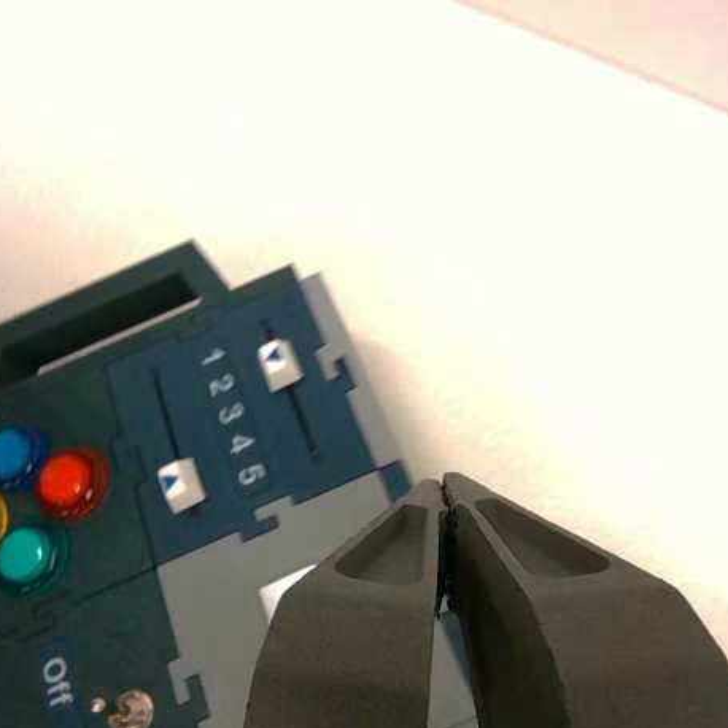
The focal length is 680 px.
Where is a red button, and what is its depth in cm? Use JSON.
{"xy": [70, 480], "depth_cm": 28.4}
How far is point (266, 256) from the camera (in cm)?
42.5
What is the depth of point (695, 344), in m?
0.367
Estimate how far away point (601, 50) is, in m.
0.436
